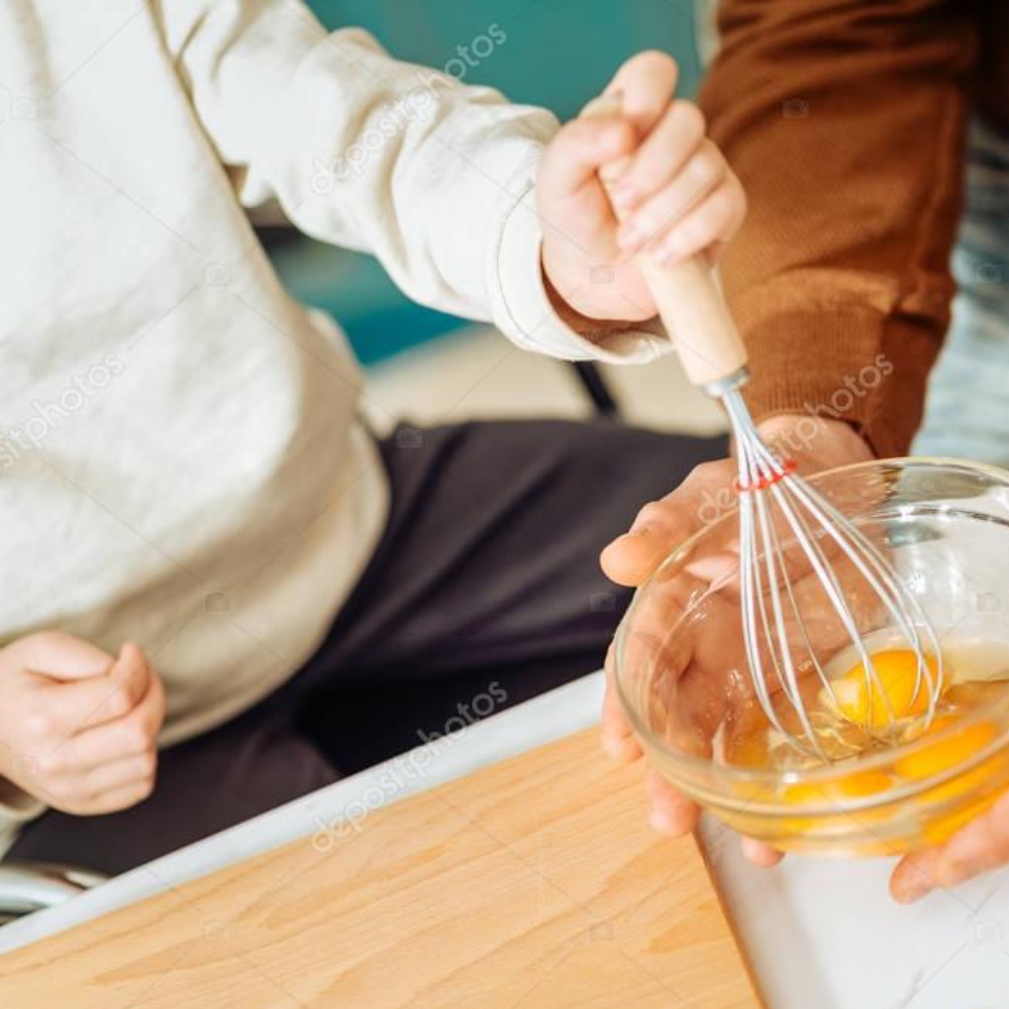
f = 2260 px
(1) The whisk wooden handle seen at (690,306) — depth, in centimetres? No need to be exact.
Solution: 70 centimetres, roughly.
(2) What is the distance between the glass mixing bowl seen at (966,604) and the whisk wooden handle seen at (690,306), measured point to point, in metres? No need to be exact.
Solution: 0.18 metres
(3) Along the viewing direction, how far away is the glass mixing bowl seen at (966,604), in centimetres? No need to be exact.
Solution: 81 centimetres from the camera.
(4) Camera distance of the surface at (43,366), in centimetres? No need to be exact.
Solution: Somewhere near 101 centimetres.
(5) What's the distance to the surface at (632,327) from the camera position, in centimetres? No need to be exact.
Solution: Maybe 89 centimetres.
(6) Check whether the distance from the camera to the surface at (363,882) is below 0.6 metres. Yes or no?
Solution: no
